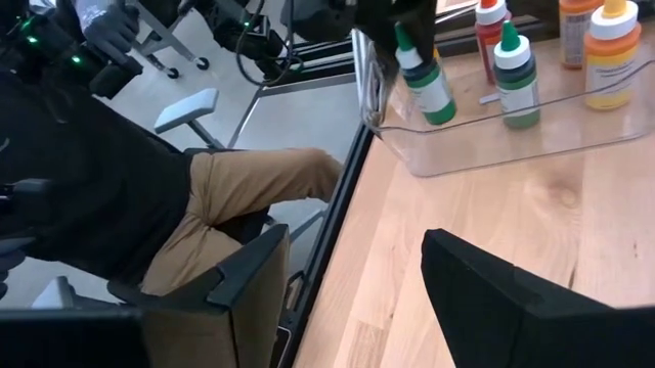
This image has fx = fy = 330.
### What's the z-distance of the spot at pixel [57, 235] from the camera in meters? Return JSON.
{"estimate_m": 0.672}

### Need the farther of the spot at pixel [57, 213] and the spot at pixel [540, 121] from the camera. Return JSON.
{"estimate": "spot at pixel [57, 213]"}

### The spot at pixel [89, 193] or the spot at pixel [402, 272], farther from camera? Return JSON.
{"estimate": "spot at pixel [89, 193]"}

